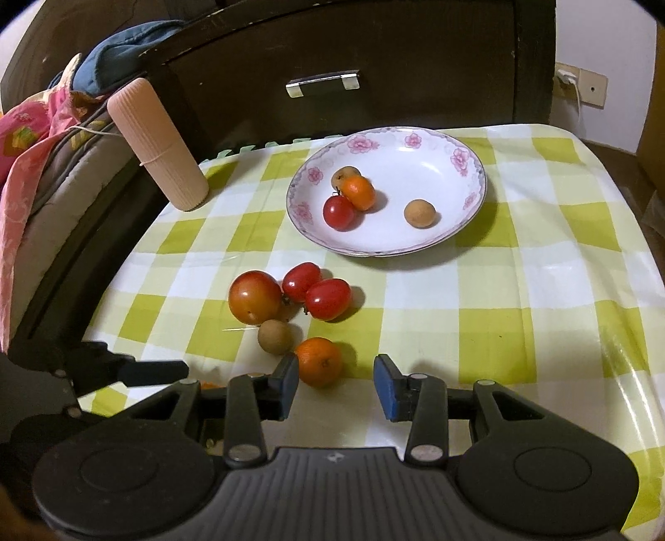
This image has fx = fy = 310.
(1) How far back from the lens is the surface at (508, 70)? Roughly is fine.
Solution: 9 inches
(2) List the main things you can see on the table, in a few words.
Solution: Plate, small fruits, tomatoes, pinkish ribbed cylinder, checked tablecloth
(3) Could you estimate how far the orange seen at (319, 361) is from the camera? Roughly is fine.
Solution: 8 inches
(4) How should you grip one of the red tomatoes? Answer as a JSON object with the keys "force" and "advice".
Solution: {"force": "gentle", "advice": "Close the fingers slowly around its sides and stop at light contact so the skin does not split."}
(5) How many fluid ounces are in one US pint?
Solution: 16 US fluid ounces
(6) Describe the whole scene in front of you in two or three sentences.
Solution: A table covered with a yellow-green and white checked cloth holds a flowered white plate with a few small round items on it. More small red, orange and brown items lie loose on the cloth, and a ribbed pinkish cylinder stands near the back left. The black gripper fingers are in the foreground, with dark furniture and a wall outlet behind the table.
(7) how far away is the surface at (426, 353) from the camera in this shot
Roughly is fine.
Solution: 8 inches
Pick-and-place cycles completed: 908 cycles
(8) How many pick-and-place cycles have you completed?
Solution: 908 cycles
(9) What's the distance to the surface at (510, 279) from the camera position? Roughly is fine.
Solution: 8 inches
